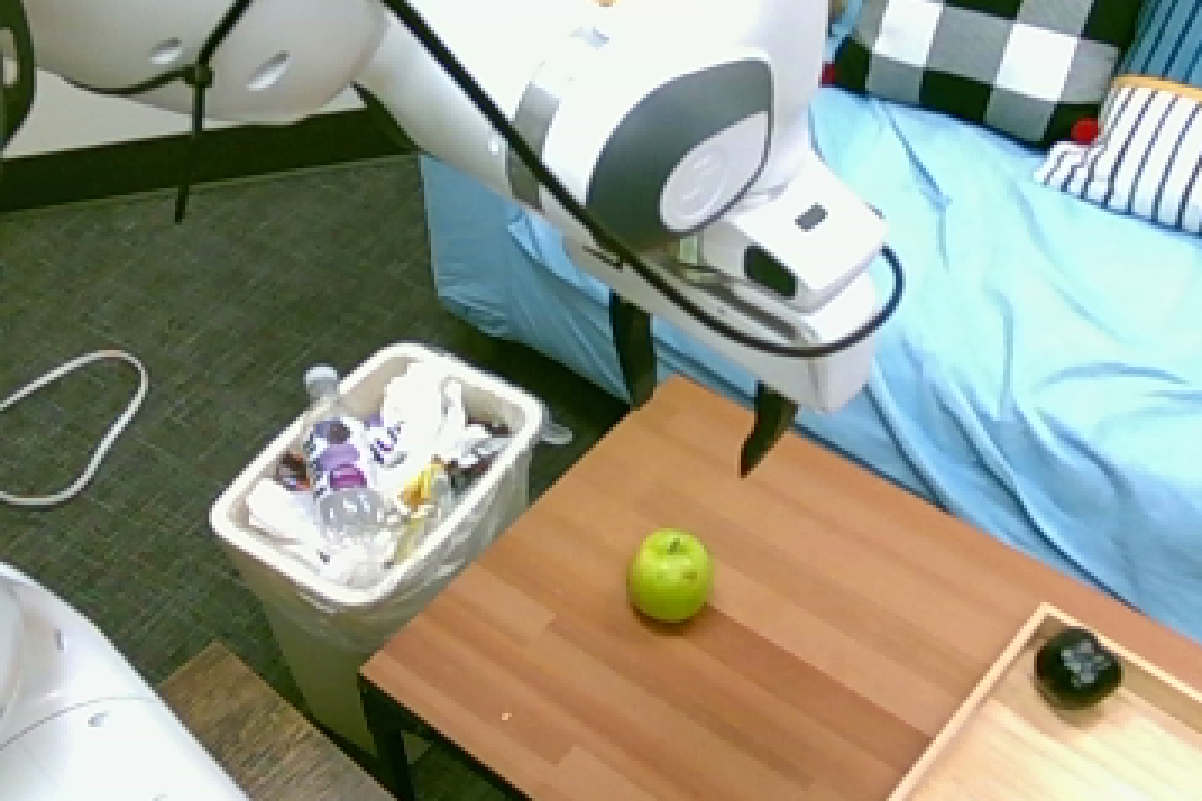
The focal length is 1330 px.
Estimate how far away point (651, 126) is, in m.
0.556
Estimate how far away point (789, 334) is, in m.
0.714
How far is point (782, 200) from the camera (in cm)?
67.5
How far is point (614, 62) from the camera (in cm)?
56.3
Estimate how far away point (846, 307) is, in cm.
68.6
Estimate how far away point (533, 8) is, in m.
0.591
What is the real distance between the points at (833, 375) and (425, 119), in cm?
25.2
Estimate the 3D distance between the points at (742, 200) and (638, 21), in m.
0.126
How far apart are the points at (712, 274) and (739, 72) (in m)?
0.173
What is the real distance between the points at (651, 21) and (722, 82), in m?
0.040
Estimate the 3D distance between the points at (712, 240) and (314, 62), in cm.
33.2
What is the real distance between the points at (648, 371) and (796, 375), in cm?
14.2
